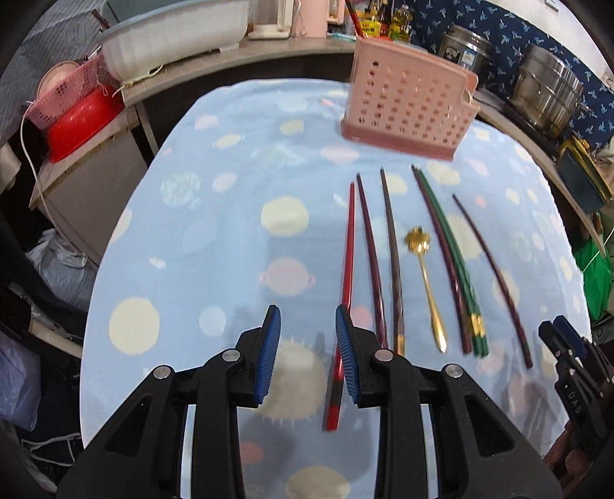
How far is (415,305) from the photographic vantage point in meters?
0.186

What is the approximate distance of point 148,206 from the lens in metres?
0.222

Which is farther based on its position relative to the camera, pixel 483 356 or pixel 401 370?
pixel 483 356

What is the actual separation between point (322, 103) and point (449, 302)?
1.111 feet

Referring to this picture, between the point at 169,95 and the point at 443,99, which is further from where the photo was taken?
the point at 169,95

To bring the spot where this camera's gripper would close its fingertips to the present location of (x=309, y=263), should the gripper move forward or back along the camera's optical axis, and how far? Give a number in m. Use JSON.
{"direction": "forward", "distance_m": 0.071}

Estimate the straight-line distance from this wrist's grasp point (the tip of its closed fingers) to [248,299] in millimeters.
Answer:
68

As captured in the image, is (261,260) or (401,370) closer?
(401,370)

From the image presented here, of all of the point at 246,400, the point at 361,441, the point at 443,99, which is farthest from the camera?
the point at 443,99

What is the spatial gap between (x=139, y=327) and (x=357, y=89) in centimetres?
34.1

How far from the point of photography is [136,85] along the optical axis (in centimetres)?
33.4

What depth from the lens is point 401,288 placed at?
194mm

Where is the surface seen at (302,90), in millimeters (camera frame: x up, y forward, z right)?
(279, 349, -8)

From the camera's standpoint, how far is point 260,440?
12.3 centimetres

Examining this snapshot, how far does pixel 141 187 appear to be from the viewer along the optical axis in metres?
0.236

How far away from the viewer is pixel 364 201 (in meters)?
0.240

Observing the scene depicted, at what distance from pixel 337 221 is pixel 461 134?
24.5 centimetres

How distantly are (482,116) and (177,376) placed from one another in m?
0.816

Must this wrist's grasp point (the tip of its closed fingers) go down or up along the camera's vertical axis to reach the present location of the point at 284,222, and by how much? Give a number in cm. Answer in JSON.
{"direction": "up", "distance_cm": 6.0}

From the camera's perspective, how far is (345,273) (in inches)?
7.79

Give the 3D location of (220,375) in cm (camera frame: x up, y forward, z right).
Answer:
(-4.2, 6.6, -2.9)

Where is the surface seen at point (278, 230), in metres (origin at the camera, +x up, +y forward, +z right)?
(0.017, 0.216, -0.027)

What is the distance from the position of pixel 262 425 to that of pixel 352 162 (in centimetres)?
28.5

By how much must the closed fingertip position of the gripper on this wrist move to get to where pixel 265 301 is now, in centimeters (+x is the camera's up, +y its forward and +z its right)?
(-0.6, 5.1, -3.3)

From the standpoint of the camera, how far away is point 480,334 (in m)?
0.166

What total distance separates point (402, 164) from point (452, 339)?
224 mm

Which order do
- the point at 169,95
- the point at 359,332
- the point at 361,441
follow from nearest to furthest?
the point at 359,332
the point at 361,441
the point at 169,95
